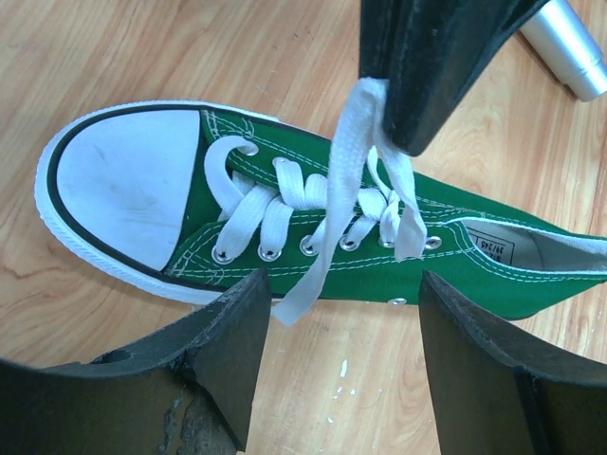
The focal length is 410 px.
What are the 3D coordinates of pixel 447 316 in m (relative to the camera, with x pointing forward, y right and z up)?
(0.104, 0.038, -0.023)

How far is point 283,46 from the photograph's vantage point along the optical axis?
0.24 meters

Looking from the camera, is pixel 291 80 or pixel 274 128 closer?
pixel 274 128

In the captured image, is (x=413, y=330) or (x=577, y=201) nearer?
(x=413, y=330)

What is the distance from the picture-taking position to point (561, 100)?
286mm

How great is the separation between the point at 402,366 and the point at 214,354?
16.3cm

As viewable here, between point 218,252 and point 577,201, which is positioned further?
point 577,201

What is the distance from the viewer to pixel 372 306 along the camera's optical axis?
225 millimetres

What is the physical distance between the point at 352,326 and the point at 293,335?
3.3 cm

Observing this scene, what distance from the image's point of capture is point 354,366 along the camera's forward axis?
21.7cm

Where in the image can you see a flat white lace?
(340, 190)

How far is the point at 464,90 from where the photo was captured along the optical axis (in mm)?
74

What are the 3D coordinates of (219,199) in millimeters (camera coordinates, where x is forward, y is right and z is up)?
(169, -33, 11)

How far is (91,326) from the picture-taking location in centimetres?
19.3

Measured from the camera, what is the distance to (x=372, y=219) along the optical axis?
0.17 metres

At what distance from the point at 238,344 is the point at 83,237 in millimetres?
92

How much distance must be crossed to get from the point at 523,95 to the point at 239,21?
19.8 centimetres

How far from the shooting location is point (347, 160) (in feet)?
0.27

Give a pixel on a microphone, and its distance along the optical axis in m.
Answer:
[565,48], 0.266 m
